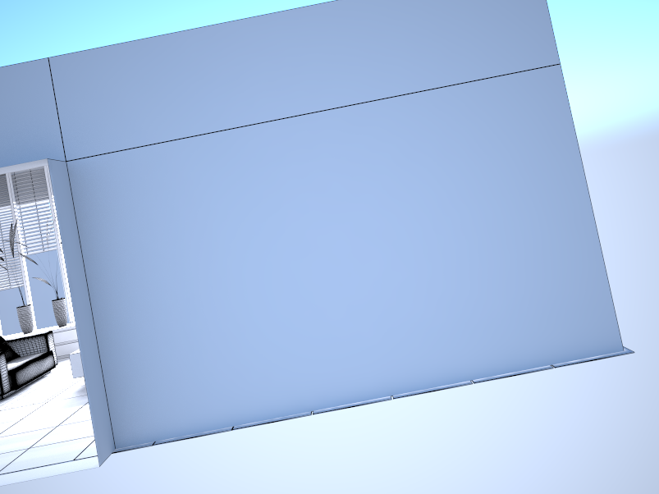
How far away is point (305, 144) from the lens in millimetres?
5528

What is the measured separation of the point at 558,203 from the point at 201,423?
318cm

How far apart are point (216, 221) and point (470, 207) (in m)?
1.95

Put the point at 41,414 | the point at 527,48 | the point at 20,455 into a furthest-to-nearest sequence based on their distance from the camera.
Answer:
the point at 41,414 → the point at 20,455 → the point at 527,48

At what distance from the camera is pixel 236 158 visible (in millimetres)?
5542

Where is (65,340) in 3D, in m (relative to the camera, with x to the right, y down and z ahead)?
(-4.05, 1.42, 11.31)

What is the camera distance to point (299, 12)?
547cm

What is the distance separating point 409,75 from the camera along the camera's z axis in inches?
216

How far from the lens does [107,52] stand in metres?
5.51

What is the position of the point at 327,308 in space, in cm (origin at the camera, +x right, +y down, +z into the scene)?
(-2, 47, 560)

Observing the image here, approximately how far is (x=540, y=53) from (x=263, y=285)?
2.78 meters

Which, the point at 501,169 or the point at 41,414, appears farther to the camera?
the point at 41,414

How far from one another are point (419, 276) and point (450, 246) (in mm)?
327

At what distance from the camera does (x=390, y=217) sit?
18.2ft

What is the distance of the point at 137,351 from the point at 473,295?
8.51ft

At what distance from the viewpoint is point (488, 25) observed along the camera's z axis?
5455 millimetres

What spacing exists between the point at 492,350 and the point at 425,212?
3.77ft

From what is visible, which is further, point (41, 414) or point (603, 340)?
point (41, 414)

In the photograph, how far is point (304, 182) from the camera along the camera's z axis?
554 cm

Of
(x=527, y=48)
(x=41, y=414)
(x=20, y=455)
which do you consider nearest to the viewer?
(x=527, y=48)

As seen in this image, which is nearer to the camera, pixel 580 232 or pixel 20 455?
pixel 580 232

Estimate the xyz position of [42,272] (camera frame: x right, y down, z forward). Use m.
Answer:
(-9.14, 0.79, 23.22)

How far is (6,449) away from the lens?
20.8ft
